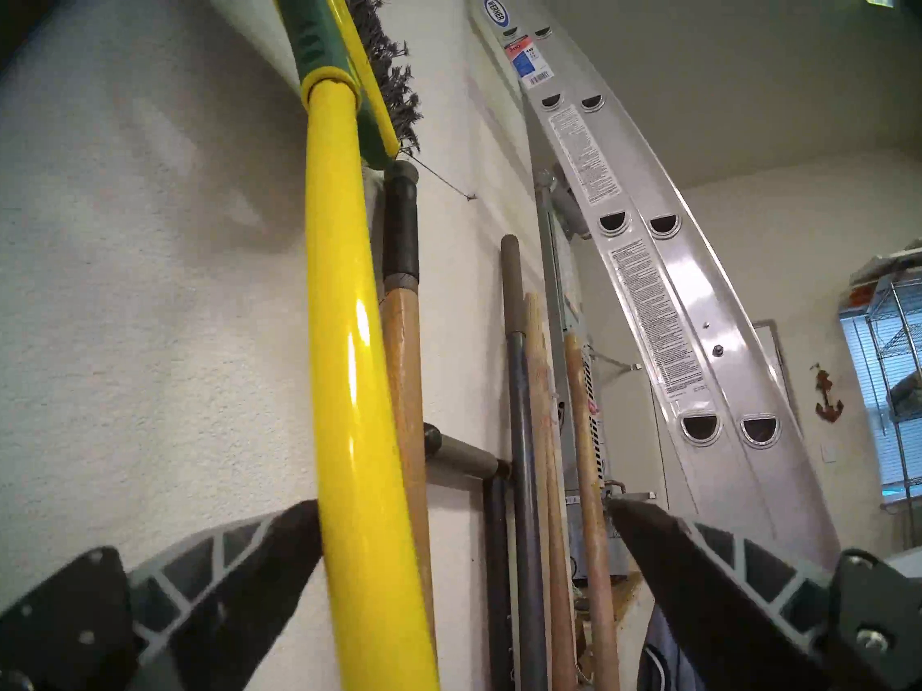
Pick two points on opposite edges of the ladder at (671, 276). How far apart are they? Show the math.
Physical size ≈ 13.6 cm
Opposite edges: (619, 299), (716, 257)
Size in pixels = √((716 - 619)² + (299 - 257)²) = 106 px
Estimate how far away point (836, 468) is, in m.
2.105
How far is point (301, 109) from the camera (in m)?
0.321
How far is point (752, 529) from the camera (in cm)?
38.0
